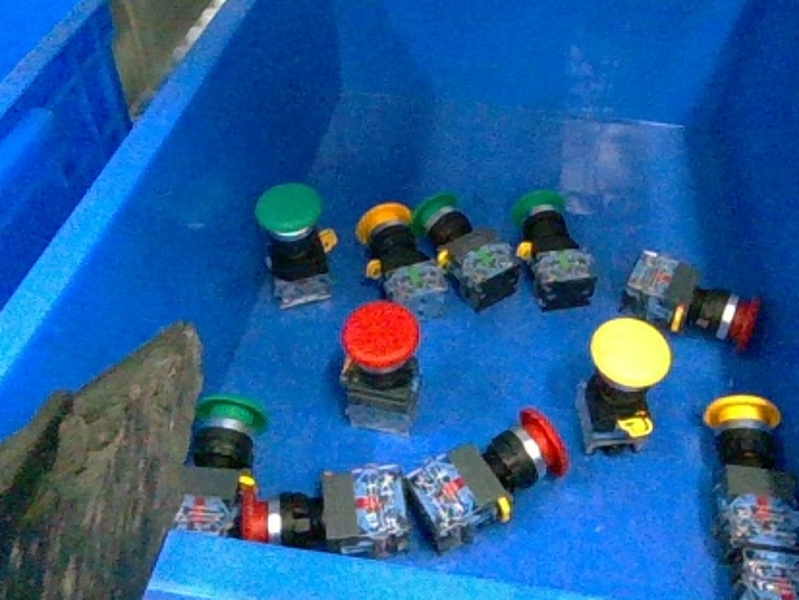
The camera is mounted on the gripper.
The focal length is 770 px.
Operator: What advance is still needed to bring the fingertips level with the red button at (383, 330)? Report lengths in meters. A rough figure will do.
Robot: Looks like 0.23 m.
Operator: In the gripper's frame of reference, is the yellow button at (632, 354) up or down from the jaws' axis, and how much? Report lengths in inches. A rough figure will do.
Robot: In the end effector's frame, the vertical correction needed to align with the yellow button at (632, 354) is 8 in down.
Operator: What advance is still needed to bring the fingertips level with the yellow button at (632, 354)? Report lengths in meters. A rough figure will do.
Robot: Looks like 0.22 m.
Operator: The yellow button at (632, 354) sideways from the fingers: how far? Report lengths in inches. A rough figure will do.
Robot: 3 in right to line up with the yellow button at (632, 354).
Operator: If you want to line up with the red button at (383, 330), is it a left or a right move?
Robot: From what I can see, left.
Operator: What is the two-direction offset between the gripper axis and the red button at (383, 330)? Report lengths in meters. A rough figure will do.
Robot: Aligning the claw with the red button at (383, 330) in the gripper's own frame takes 0.04 m left and 0.19 m down.
